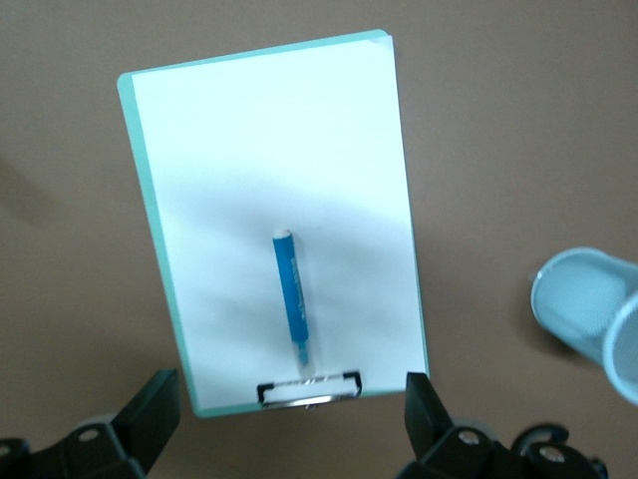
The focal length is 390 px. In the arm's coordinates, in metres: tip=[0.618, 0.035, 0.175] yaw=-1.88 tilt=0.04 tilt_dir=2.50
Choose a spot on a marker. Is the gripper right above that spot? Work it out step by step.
Marker: at (291, 300)
Where the gripper would land: (309, 279)
Gap right in the image: about -0.015 m
Gap up in the image: about -0.016 m
Image right, in the arm's axes = (cos(yaw), sin(yaw)) = (cos(-1.88), sin(-1.88)) = (-0.304, -0.953)
Image up, in the arm's axes = (-sin(yaw), cos(yaw)) = (0.953, -0.304)
Move = gap right * image right + gap up * image up = -0.015 * (-0.304, -0.953) + (-0.016) * (0.953, -0.304) = (-0.011, 0.019) m
Target = tip + move = (0.618, 0.035) + (-0.011, 0.019) = (0.607, 0.054) m
Length of the move = sqrt((-0.011)^2 + 0.019^2) = 0.022 m
Lined up (within 0.02 m)? 0.022 >= 0.02, so no
